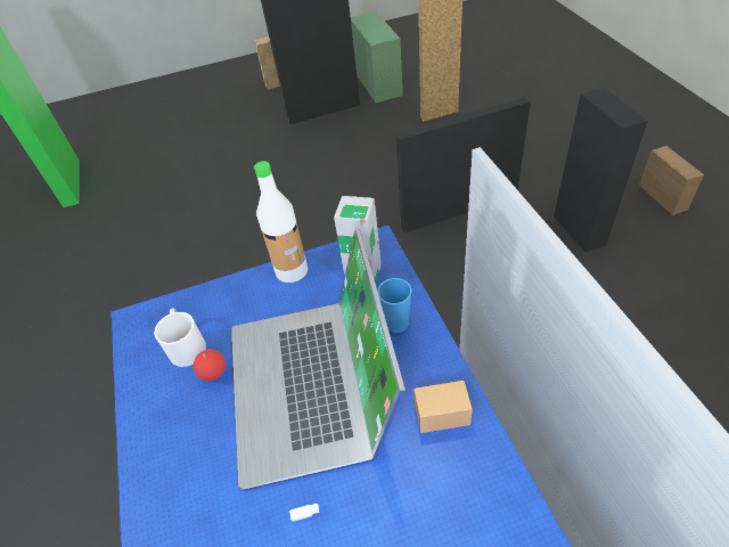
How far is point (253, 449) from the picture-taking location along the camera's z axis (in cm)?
98.6

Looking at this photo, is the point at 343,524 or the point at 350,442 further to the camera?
the point at 350,442

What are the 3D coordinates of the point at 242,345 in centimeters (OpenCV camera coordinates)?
(-25.3, 15.0, 114.0)

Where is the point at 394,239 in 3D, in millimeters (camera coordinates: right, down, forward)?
(72, -80, 1320)

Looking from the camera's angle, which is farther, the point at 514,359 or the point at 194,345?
the point at 514,359

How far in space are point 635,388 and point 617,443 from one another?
0.178 m

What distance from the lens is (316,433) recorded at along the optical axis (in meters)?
0.994

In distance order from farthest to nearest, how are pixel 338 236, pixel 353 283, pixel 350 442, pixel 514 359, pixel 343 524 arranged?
1. pixel 514 359
2. pixel 338 236
3. pixel 353 283
4. pixel 350 442
5. pixel 343 524

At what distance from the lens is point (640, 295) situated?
2170 mm

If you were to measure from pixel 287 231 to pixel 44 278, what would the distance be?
1.920 meters

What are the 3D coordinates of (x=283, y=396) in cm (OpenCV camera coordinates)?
(-15.6, 23.4, 105.3)

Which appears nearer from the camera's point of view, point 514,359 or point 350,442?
point 350,442

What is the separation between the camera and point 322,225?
261.1cm

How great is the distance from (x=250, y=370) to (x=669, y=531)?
2.716 ft

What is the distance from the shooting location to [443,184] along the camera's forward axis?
2388mm

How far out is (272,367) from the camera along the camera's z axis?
1098 mm

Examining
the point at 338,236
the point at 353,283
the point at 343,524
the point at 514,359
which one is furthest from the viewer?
the point at 514,359

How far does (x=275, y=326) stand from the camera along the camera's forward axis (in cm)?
116.5

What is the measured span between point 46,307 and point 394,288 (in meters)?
1.968

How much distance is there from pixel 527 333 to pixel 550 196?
4.790 feet

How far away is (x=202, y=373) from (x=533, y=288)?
71.9 cm

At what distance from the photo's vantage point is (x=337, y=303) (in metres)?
1.192

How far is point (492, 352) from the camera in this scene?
5.244 ft
